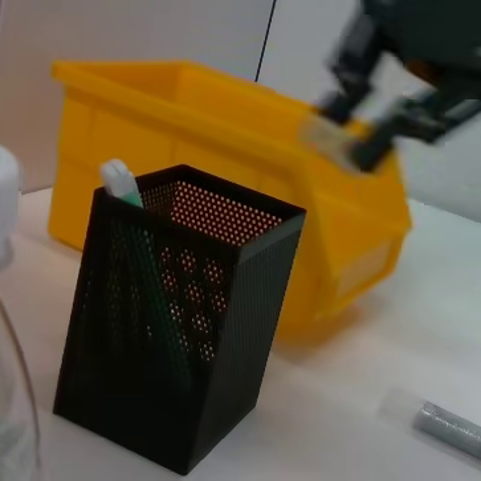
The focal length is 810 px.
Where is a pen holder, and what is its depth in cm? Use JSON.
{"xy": [184, 274], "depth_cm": 33.2}
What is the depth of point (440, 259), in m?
0.707
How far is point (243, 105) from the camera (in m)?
0.601
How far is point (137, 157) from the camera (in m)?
0.493
